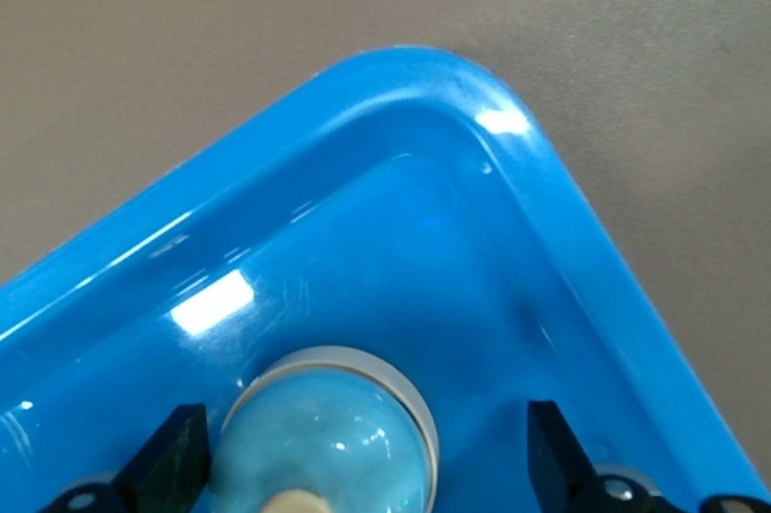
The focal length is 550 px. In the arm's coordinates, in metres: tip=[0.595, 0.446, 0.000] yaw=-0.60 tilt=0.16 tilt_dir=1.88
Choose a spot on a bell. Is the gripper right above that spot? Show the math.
Bell: pixel (329, 451)
Where the gripper would land: (366, 412)
Gap right in the image: about -0.004 m
Gap up in the image: about 0.002 m
Image right, in the arm's axes = (cos(yaw), sin(yaw)) = (cos(-0.60), sin(-0.60)) = (0.825, -0.565)
Image up, in the arm's axes = (-sin(yaw), cos(yaw)) = (0.565, 0.825)
Move = gap right * image right + gap up * image up = -0.004 * (0.825, -0.565) + 0.002 * (0.565, 0.825) = (-0.002, 0.004) m
New position = tip + move = (0.595, 0.446) + (-0.002, 0.004) = (0.593, 0.450) m
Length of the move = sqrt((-0.002)^2 + 0.004^2) = 0.004 m
Lined up (within 0.02 m)? 0.004 < 0.02, so yes
